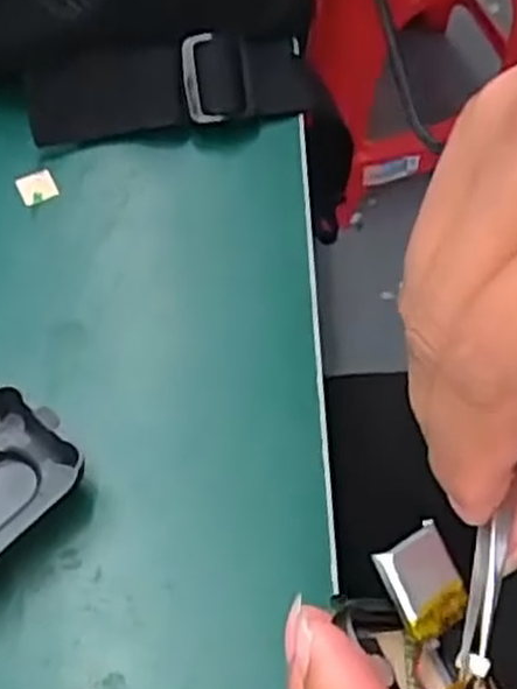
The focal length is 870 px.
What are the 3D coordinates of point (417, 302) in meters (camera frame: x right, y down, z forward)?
(0.033, -0.008, 0.189)

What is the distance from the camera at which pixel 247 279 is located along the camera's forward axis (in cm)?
38.1

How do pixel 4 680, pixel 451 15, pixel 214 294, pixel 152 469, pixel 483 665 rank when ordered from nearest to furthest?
1. pixel 483 665
2. pixel 4 680
3. pixel 152 469
4. pixel 214 294
5. pixel 451 15

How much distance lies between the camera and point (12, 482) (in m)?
0.315

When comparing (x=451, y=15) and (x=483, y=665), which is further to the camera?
(x=451, y=15)

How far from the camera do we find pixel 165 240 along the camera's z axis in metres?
0.380

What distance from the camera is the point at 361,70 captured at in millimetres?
1105

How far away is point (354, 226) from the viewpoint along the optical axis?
4.254 feet

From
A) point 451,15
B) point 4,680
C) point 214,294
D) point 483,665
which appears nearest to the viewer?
point 483,665

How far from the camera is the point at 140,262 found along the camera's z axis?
37.5 centimetres

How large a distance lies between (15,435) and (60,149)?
14.3cm

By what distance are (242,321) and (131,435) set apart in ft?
0.234

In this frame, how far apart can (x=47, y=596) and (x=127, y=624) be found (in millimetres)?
31

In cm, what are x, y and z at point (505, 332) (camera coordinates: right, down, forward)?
(4.3, -0.2, 16.0)

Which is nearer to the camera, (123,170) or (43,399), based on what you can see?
(43,399)

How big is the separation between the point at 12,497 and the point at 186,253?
0.431 feet

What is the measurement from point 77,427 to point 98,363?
3.0 centimetres

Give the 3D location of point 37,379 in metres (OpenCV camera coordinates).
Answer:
(-0.089, 0.014, 0.344)

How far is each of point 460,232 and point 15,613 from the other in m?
0.211

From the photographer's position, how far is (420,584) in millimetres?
186

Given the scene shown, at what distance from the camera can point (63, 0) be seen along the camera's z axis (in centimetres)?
37.9

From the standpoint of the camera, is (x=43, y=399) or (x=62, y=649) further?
(x=43, y=399)

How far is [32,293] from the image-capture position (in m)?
0.360
